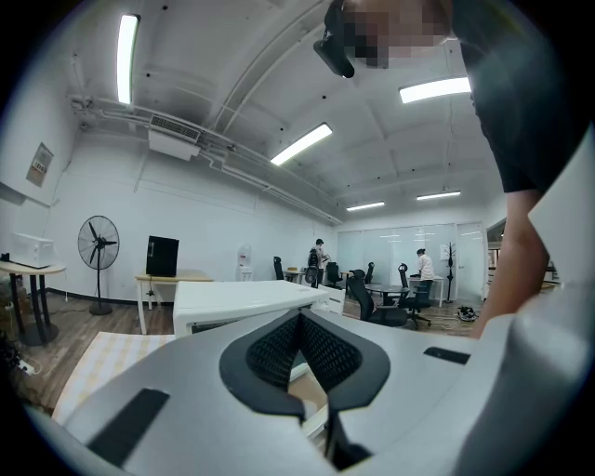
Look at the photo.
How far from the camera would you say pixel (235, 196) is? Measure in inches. 120.5 inches.
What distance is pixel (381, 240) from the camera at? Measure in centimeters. 463.5 centimeters.
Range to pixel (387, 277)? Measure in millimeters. 4254 millimeters.
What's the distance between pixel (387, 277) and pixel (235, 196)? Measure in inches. 204.1 inches.
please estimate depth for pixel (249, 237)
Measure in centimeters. 328.9 centimeters.
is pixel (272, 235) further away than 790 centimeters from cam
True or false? False.
